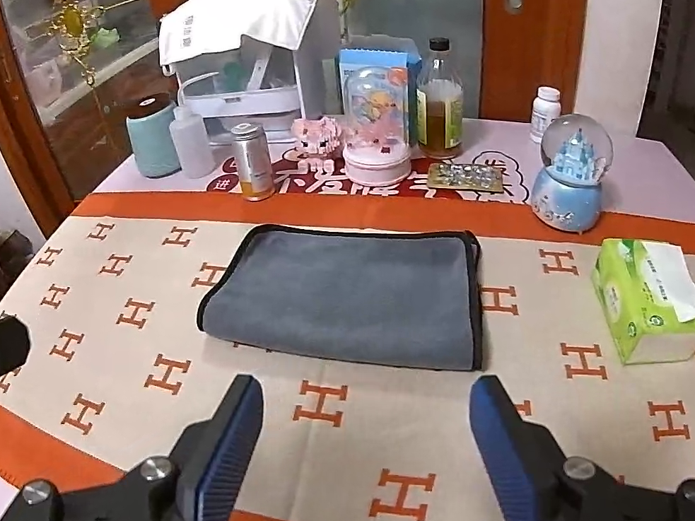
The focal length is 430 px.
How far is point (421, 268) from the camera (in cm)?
49.4
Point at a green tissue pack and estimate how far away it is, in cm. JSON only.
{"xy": [656, 312], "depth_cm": 36.0}
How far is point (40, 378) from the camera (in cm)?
41.6
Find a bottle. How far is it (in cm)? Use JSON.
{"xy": [440, 91], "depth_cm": 62.3}
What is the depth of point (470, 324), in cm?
41.3
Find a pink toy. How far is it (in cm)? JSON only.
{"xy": [319, 136], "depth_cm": 65.7}
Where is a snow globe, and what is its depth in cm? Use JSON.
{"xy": [574, 145], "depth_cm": 49.4}
